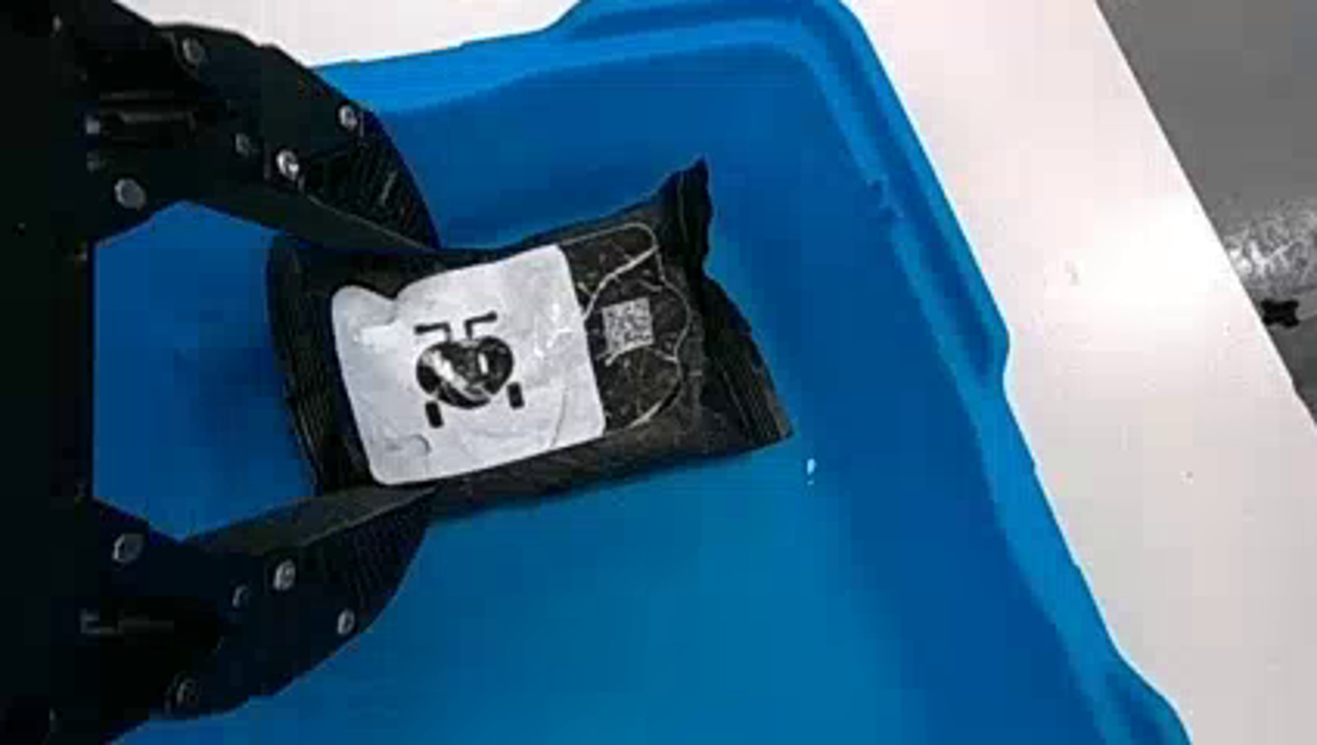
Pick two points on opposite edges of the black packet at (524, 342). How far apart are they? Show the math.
True size: about 12.6 cm
Endpoints: (288, 392), (729, 300)
Size in pixels = sqrt((729 - 288)^2 + (392 - 300)^2) = 450 px
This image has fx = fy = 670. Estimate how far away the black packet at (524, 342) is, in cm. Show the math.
Depth = focal length * true size / size in pixels = 670 * 12.6 / 450 = 18.8 cm
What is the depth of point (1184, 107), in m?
1.406
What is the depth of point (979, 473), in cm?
17.0
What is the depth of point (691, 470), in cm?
22.1
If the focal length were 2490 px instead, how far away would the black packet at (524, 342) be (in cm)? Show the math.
Depth = focal length * true size / size in pixels = 2490 * 12.6 / 450 = 69.7 cm
